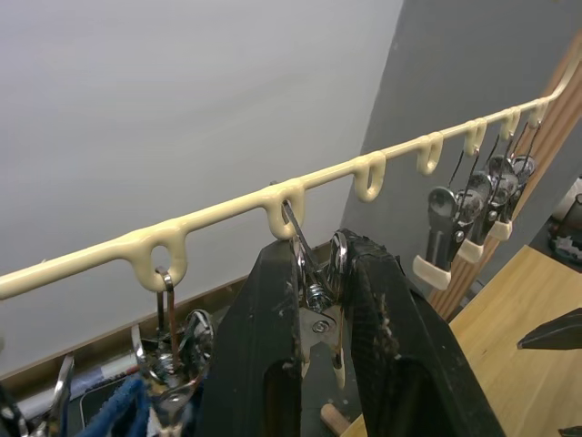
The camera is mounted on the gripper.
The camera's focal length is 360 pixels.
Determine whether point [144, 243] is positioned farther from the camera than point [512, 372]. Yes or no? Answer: No
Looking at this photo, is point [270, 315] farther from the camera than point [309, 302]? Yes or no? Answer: No
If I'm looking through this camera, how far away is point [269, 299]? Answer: 7.0 centimeters.
